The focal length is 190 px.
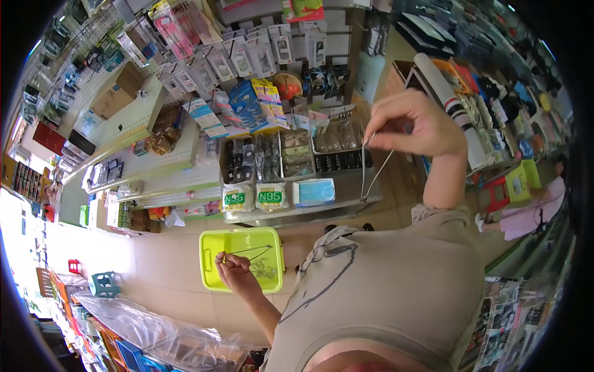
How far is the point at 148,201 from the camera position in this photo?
4.624 ft

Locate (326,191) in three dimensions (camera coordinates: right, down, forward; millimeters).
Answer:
(153, 24, 847)

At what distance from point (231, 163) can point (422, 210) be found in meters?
0.91

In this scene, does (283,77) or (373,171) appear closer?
(283,77)

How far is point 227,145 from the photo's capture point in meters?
0.99

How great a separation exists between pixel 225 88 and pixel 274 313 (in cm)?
80.3

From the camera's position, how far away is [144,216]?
1.58m

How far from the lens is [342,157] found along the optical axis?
2.942 feet

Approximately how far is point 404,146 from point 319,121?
0.60 m

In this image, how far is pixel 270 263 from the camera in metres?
1.26

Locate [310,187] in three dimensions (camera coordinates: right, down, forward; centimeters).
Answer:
(8.3, 0.8, 86.2)

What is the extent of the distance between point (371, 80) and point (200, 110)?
756 mm

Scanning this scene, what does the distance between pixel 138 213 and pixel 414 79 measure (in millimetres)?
2919

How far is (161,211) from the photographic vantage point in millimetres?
1599

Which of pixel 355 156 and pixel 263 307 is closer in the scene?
pixel 263 307

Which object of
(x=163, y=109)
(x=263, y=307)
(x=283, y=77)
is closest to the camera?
(x=263, y=307)

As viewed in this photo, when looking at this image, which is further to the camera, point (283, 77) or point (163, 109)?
point (163, 109)

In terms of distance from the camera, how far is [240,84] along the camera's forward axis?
60.6 cm

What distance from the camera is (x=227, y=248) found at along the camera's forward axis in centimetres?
131.8

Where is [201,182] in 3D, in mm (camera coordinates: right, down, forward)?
(-534, -23, 1025)

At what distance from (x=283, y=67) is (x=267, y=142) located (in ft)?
1.52

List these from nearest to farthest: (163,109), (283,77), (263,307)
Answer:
(263,307), (283,77), (163,109)

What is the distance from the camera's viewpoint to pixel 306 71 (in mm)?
571
